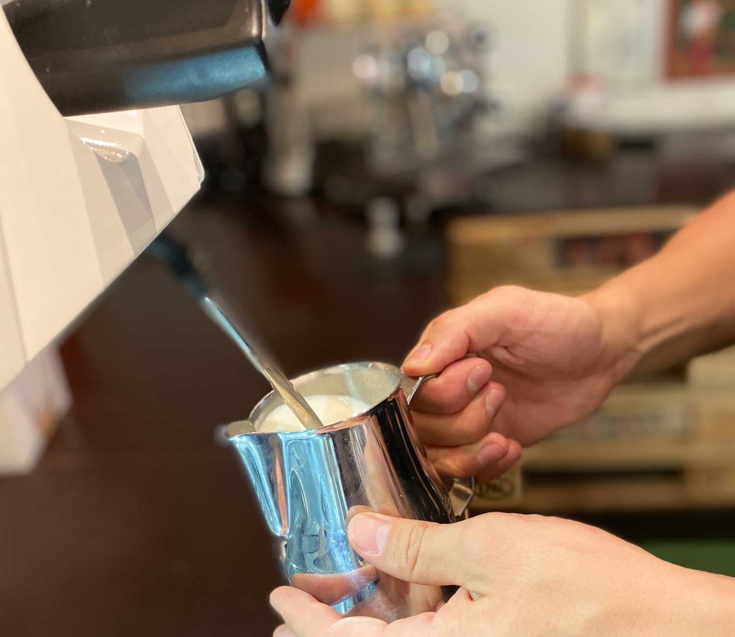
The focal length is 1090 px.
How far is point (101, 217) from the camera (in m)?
0.43
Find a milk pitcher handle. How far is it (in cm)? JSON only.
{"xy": [459, 484], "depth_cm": 57.6}
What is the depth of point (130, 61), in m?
0.41
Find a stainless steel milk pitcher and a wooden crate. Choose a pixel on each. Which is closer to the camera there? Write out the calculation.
Stainless steel milk pitcher: pixel (346, 486), depth ≈ 48.6 cm
Wooden crate: pixel (554, 248), depth ≈ 112.2 cm
Depths: 48.6 < 112.2
Closer: stainless steel milk pitcher
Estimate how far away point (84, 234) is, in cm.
42.7
